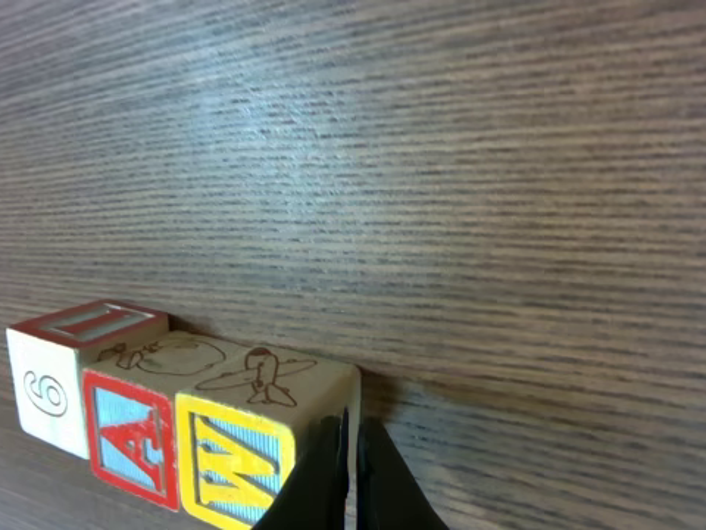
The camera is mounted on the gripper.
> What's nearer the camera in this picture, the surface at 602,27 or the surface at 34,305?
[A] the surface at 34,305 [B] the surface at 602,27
B
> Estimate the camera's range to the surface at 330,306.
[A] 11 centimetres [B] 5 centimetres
A
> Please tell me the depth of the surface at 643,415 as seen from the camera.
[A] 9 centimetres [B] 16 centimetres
A
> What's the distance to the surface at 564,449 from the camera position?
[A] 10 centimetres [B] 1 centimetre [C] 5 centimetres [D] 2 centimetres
A
